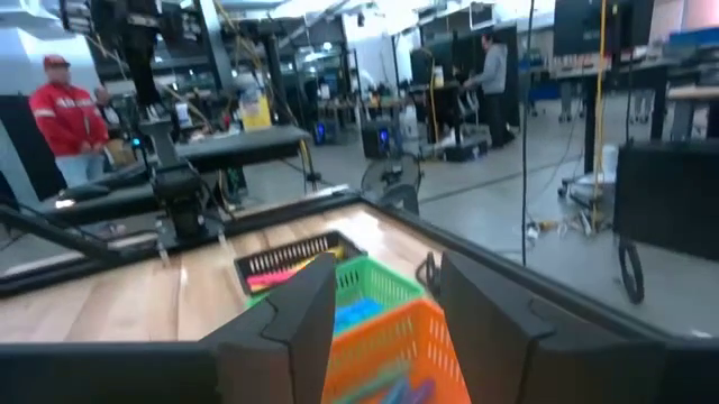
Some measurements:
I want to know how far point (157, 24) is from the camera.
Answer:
Approximately 54.6 centimetres.
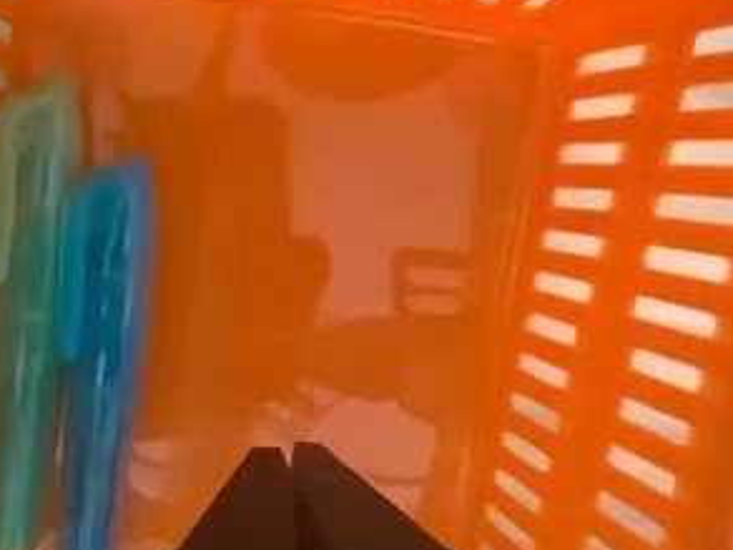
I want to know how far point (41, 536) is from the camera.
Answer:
Approximately 13.7 centimetres.
